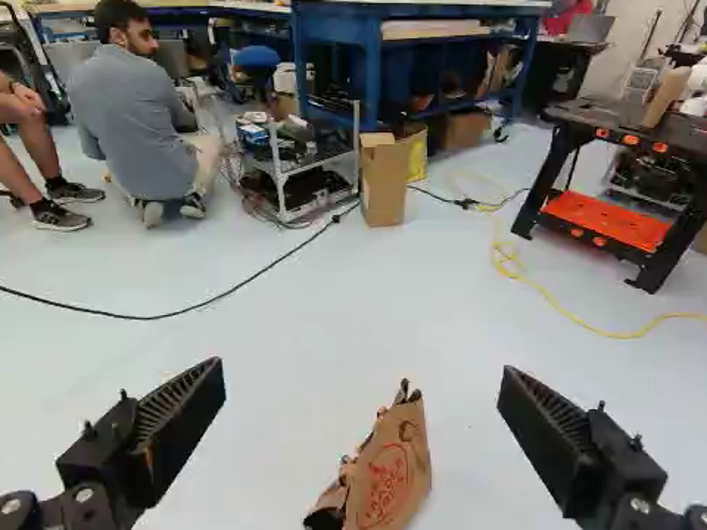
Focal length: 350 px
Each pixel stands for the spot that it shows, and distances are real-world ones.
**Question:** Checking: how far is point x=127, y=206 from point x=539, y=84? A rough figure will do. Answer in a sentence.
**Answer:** The straight-line distance between point x=127, y=206 and point x=539, y=84 is 4.6 metres.

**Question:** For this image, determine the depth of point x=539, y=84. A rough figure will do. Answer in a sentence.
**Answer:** Looking through the camera, point x=539, y=84 is about 4.3 metres away.

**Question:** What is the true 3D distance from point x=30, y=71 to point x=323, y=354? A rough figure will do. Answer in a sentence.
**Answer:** Measured in 3D, the distance from point x=30, y=71 to point x=323, y=354 is 3.5 metres.

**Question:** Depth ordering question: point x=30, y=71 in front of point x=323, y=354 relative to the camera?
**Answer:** No.

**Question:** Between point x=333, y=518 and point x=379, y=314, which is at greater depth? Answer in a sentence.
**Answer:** Of point x=333, y=518 and point x=379, y=314, the more distant from the viewpoint is point x=379, y=314.

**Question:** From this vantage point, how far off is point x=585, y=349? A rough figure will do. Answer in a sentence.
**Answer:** The z-distance from the camera to point x=585, y=349 is 1.3 metres.

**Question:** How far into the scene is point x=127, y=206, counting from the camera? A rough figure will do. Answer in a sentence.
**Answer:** From the lens, point x=127, y=206 is about 2.1 metres away.

